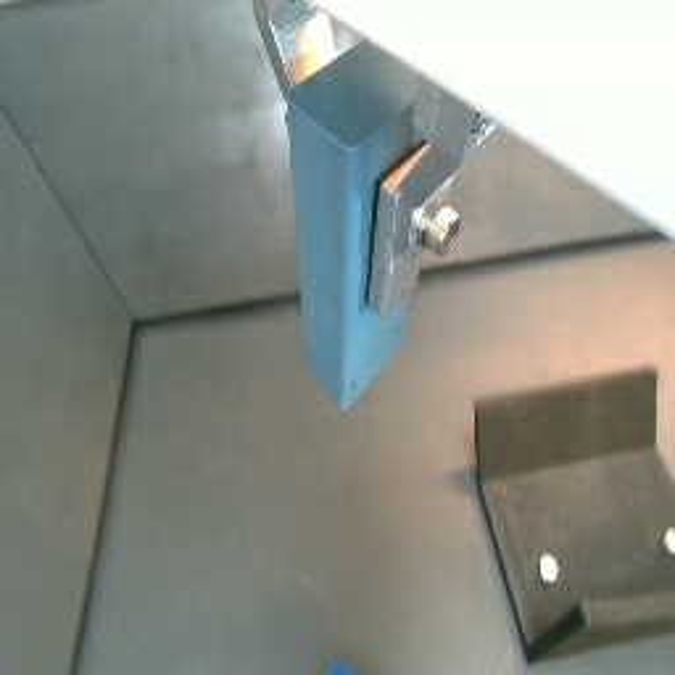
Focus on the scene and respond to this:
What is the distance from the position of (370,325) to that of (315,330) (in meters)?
0.023

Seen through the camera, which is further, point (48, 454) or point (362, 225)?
point (48, 454)

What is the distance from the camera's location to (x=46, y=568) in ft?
0.776

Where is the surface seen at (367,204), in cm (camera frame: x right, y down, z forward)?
(1.2, -3.2, 12.9)

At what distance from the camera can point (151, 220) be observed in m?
0.342

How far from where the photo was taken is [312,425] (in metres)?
0.300

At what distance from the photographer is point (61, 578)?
24.1 cm

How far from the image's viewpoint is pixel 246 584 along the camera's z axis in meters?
0.250

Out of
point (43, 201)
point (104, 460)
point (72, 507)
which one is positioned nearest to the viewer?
point (72, 507)

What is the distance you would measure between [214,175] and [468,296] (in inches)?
8.85

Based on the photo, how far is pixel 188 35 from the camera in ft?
1.073

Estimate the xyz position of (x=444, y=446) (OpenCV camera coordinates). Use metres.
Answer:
(0.079, 0.055, 0.286)

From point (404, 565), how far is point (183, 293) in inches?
9.36

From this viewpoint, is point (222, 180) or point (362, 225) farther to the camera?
point (222, 180)

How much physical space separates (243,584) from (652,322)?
340mm

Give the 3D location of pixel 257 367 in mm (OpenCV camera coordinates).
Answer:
(-57, 16, 328)

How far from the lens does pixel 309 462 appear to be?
0.287m

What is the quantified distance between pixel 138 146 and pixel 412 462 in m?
0.285

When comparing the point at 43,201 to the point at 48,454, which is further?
the point at 43,201

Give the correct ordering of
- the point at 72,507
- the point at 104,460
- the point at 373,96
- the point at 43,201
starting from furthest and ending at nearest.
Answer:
the point at 43,201
the point at 104,460
the point at 72,507
the point at 373,96

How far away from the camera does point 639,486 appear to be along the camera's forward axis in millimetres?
257

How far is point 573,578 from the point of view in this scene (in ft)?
0.769

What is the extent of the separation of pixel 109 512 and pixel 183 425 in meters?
0.064
